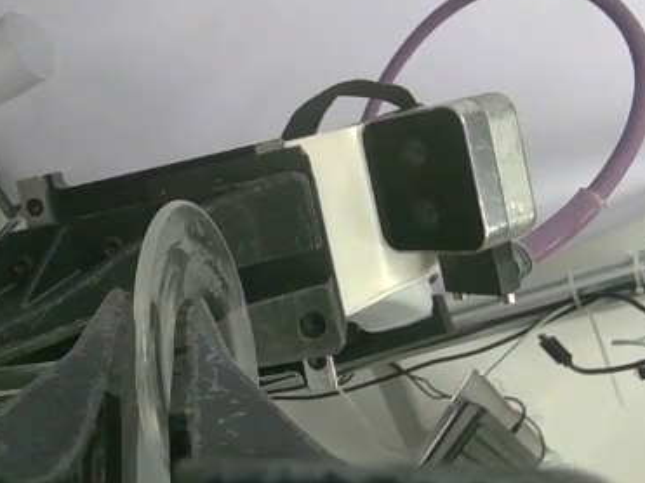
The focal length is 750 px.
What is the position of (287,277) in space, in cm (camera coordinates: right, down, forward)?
(-1.1, 1.0, 21.6)

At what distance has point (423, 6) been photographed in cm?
70.1

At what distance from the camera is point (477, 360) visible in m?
0.827

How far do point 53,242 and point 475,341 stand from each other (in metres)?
0.648

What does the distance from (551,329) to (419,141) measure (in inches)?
24.07

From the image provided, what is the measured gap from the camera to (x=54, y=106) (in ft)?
2.424

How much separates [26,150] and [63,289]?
63.8cm

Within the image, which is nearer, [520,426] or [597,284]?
[597,284]

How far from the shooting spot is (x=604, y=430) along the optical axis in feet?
3.731

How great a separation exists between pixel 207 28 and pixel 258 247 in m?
0.536

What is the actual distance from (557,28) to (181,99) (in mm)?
356

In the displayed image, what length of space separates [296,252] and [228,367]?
0.115 m

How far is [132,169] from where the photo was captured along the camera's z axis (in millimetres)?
774

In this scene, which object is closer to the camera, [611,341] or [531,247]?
[531,247]

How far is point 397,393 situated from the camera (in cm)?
88.8

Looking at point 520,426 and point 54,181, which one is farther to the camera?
point 520,426

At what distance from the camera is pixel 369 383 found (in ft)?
2.878

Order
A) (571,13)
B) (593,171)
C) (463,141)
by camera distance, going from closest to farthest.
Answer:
(463,141) < (571,13) < (593,171)

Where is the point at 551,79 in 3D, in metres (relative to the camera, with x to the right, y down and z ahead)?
(0.212, -0.154, 0.744)

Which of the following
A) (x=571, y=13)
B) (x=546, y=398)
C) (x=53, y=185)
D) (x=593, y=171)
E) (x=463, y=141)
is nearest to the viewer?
(x=463, y=141)

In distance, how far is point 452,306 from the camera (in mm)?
804

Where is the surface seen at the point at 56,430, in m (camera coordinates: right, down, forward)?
(-0.028, 0.020, 0.077)

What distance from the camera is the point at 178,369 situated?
100mm
